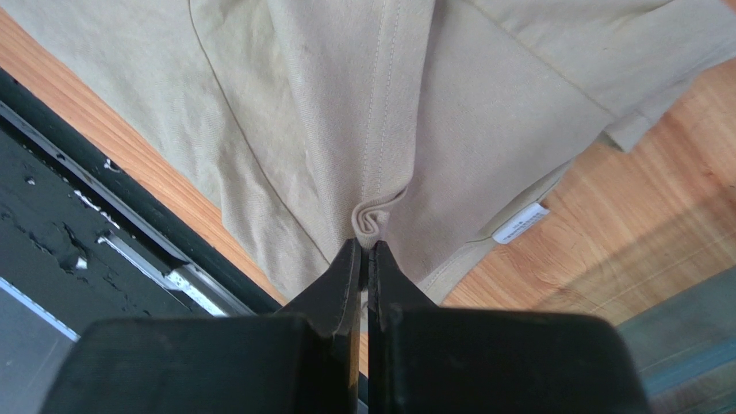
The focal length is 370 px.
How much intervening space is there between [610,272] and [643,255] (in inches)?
0.81

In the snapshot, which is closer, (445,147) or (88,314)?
(445,147)

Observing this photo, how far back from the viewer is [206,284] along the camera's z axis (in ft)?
0.960

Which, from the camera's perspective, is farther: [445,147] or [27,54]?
[27,54]

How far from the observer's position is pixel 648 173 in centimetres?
20.8

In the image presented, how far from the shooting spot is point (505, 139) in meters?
0.200

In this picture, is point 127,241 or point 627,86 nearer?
point 627,86

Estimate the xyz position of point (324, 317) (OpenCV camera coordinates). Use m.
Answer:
(-0.008, 0.022, 0.074)

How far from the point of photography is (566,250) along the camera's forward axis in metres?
0.231

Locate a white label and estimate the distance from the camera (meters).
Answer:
[521,222], 0.223 meters

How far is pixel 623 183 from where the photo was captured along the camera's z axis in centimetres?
21.2

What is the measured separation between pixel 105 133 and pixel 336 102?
172mm

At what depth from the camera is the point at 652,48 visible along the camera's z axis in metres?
0.175

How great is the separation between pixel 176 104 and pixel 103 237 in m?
0.125

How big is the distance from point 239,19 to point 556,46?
17.3 cm

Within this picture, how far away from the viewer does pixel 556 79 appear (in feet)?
0.616

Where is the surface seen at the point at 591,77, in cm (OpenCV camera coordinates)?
(11.4, -6.4, 18.4)

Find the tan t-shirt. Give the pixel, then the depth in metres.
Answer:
[345, 112], 0.191 metres

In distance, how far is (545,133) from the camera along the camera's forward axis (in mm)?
196
